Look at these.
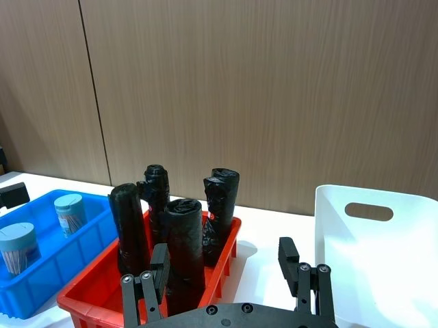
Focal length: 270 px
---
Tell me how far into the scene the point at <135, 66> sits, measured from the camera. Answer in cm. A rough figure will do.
62 centimeters

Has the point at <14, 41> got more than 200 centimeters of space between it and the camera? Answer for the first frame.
No

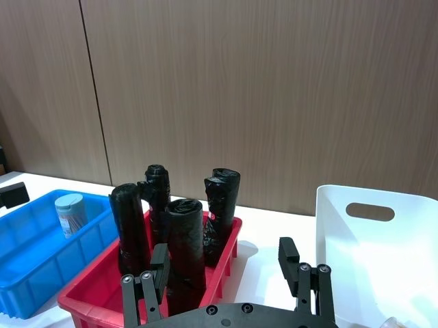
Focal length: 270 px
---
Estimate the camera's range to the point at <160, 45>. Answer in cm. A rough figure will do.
58 centimeters

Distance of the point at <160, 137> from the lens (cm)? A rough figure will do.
66 centimeters

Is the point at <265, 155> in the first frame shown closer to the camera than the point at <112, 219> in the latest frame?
No

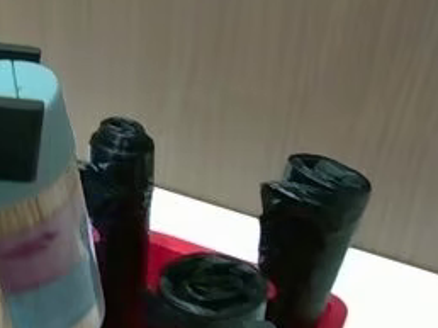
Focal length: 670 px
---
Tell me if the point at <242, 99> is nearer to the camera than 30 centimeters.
No

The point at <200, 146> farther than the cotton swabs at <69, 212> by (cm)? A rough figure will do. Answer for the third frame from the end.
14 centimeters

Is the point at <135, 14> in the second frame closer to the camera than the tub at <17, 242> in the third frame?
No

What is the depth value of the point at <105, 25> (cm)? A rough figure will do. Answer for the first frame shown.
60 centimeters

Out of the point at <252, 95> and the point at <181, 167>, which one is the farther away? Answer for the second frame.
The point at <181, 167>

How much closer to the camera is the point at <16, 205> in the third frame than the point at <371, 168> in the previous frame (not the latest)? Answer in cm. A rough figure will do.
38 centimeters

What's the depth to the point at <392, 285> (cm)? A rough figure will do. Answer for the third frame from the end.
43 centimeters

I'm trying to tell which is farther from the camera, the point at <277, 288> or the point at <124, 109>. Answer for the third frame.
The point at <124, 109>

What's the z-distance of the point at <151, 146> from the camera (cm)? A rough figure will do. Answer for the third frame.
40 centimeters

